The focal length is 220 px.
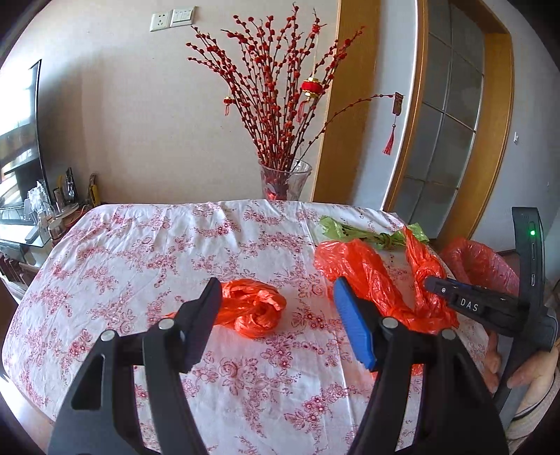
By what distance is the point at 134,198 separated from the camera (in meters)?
0.786

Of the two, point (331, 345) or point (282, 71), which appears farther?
point (282, 71)

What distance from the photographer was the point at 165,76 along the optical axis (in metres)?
0.535

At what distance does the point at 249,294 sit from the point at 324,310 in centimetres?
9.3

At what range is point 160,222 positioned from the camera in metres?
0.307

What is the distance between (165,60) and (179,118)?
24.3cm

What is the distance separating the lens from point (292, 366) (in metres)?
0.162

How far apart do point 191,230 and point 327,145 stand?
0.618 metres

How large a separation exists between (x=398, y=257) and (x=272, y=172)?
326mm

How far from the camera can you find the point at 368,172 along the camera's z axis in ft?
2.721

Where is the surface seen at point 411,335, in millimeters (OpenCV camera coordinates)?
(51, 41, 64)

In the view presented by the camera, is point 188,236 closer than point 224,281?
No

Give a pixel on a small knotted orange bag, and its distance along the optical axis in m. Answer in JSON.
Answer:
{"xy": [252, 308], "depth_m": 0.171}

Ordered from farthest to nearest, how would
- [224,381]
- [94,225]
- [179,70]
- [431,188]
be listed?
[431,188], [179,70], [94,225], [224,381]

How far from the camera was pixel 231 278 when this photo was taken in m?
0.245

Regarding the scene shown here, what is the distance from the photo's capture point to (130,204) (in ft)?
1.126

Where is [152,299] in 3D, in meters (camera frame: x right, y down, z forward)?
(-0.139, 0.078, 0.199)

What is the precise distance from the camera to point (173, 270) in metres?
0.240
